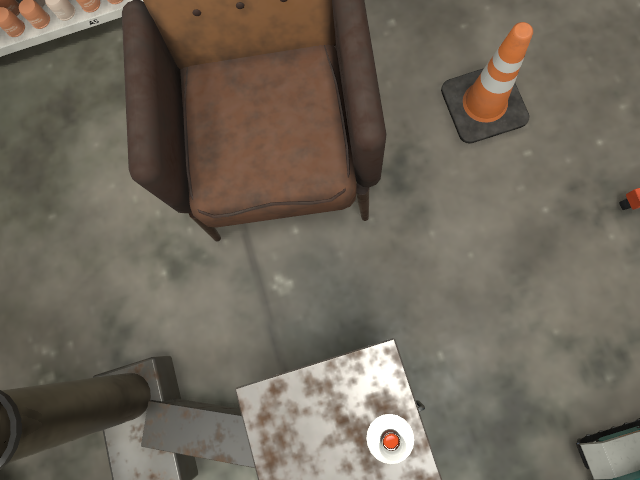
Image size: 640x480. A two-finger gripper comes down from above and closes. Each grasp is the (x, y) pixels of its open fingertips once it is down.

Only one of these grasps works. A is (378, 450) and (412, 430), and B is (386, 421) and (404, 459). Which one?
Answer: B

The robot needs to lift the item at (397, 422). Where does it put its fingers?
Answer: [[381, 412], [387, 435]]

